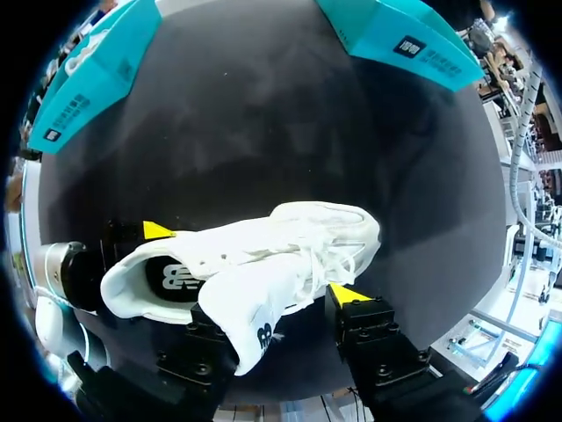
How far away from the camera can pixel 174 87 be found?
0.192 meters

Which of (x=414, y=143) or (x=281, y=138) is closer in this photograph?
(x=281, y=138)

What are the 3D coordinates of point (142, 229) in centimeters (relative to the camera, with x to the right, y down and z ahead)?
(-16.9, 1.5, 15.6)

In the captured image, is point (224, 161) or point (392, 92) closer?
point (224, 161)

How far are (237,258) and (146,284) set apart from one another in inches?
5.58

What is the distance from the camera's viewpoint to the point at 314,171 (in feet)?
0.744

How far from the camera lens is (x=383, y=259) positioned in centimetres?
24.5

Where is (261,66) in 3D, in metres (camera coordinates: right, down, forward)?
(-0.049, -0.229, 0.211)

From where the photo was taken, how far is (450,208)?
26.7cm

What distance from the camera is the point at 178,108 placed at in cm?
19.7

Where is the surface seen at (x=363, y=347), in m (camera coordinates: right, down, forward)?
(0.029, 0.054, 0.058)

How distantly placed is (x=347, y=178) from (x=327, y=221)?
0.097 metres

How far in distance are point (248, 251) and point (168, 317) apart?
109 mm

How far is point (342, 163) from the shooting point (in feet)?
0.760

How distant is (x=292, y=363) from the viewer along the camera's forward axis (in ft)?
0.756

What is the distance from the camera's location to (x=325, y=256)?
0.487 feet

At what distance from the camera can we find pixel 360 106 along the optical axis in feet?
0.766

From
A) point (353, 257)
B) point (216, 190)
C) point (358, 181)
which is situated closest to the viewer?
point (353, 257)

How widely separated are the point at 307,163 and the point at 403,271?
224 mm

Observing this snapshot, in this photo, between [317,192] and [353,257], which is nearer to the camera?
[353,257]

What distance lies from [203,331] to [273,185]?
0.586ft

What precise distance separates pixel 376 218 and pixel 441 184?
174 mm

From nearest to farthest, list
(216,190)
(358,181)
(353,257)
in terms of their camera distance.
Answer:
(353,257) → (216,190) → (358,181)
